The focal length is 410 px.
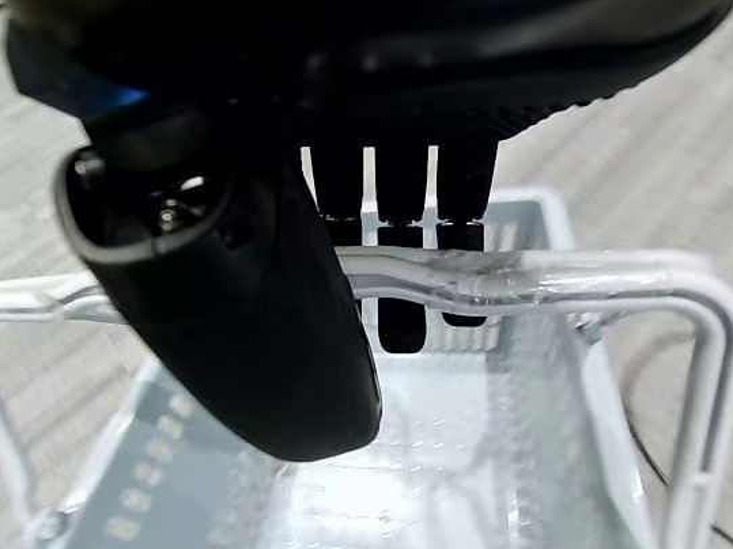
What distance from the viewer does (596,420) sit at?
213 millimetres

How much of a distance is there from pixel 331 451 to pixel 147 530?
256 millimetres

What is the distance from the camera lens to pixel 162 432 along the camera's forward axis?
287 mm

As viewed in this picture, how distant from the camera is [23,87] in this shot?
6.6 cm

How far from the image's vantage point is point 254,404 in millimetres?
79

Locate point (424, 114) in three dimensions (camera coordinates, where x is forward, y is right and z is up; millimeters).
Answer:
(64, 9, 25)

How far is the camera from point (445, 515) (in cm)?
37.3

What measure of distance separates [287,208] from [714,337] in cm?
11.1

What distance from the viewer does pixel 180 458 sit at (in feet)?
0.987

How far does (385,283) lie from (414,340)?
44 millimetres

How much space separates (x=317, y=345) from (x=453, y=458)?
0.378m

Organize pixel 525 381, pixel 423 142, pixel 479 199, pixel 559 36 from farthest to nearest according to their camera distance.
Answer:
pixel 525 381 > pixel 479 199 > pixel 423 142 > pixel 559 36

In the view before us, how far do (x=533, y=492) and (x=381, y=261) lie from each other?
0.333m

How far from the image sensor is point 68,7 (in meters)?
0.047

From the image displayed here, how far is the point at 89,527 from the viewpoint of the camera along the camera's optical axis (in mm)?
237

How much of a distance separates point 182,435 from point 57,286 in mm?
198

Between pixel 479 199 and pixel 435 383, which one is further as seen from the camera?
pixel 435 383

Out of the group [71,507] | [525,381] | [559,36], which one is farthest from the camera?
[525,381]

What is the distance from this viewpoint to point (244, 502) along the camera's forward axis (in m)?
0.362

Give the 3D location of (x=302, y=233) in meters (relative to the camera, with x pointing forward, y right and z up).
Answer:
(0.066, -0.010, 0.007)

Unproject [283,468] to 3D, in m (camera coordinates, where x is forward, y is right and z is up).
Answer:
(0.419, -0.085, -0.197)

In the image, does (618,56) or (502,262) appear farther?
(502,262)

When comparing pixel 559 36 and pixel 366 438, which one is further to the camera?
pixel 366 438
